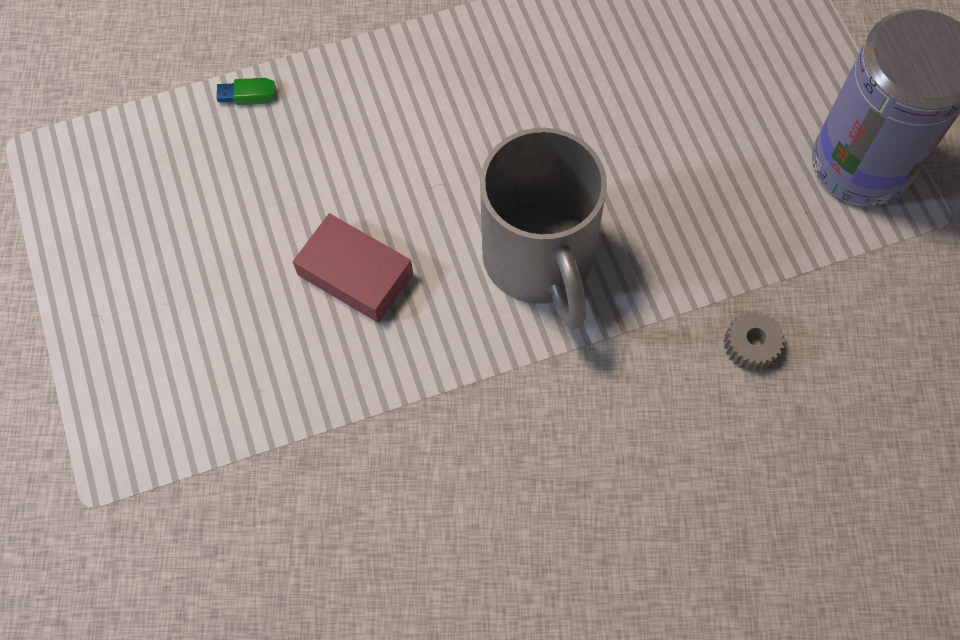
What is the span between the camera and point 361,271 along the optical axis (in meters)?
0.686

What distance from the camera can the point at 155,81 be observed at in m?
0.766

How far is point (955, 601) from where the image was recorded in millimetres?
627

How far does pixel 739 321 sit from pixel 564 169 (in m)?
0.140

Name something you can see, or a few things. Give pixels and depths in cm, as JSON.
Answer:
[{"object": "gear", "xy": [762, 333], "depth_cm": 67.8}, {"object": "plug", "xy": [247, 91], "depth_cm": 74.9}]

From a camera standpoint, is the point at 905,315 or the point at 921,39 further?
the point at 905,315

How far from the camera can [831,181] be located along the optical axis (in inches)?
28.00

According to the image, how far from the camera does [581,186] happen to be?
67.5 centimetres

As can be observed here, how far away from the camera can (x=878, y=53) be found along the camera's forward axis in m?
0.619

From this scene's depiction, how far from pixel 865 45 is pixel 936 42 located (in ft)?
0.125

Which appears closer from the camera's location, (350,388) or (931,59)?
(931,59)

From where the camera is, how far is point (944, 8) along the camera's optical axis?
778 millimetres

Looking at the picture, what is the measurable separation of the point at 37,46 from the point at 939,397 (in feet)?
2.097

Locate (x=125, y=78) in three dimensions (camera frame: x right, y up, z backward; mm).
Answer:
(-243, 166, -767)

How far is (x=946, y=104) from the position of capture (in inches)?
24.03

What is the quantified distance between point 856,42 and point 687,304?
23.4cm

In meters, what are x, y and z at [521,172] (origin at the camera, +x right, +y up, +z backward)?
(0.025, 0.090, -0.679)

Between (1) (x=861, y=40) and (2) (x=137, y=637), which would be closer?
(2) (x=137, y=637)
